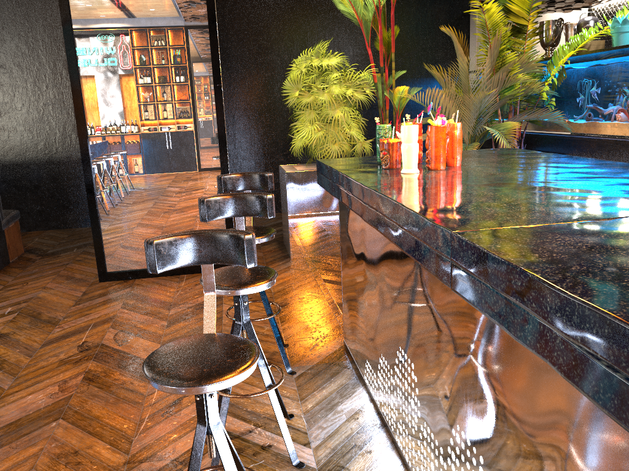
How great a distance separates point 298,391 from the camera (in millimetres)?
2890

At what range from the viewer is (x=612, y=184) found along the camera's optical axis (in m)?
1.83

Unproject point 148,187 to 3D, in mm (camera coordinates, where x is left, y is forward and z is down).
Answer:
(1485, 4886, -433)

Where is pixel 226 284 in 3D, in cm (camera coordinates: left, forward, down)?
(34, 213, 19)

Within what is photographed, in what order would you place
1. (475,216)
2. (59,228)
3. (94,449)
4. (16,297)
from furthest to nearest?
(59,228) > (16,297) > (94,449) > (475,216)

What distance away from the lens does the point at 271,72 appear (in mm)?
7467

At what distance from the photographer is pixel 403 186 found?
2.01 metres

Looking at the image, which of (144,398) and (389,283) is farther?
(144,398)

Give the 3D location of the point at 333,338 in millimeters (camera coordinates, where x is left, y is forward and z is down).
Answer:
(-126, 3533, 667)

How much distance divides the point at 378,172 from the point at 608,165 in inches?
37.9

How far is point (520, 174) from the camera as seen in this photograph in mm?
2169

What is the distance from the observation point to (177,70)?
15.4 feet

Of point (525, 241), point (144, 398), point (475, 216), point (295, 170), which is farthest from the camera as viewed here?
point (295, 170)

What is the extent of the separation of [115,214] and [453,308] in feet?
13.0

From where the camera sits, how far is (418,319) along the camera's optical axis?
194 centimetres

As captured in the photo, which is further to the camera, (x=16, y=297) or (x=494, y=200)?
(x=16, y=297)

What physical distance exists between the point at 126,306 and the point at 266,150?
3.89 metres

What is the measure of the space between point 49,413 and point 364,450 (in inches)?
64.2

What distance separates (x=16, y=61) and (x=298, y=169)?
4.18 meters

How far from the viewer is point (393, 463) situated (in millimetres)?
2270

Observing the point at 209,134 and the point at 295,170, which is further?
the point at 295,170

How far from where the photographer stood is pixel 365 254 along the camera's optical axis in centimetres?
265

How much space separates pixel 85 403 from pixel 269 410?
0.99m
